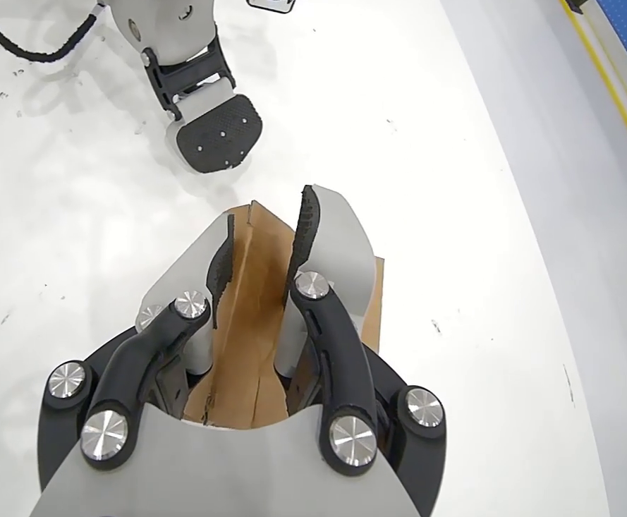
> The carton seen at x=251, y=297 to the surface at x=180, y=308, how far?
4.9 cm
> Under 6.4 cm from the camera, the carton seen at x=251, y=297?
Nope
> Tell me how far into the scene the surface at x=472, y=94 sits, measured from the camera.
37.2 cm
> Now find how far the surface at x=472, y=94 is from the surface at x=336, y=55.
16.5 cm
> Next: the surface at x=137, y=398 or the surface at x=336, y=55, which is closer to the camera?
The surface at x=137, y=398
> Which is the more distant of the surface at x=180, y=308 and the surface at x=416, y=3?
The surface at x=416, y=3
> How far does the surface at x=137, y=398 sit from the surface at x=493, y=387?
29.7 cm
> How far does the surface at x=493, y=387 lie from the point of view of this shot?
29.9 cm
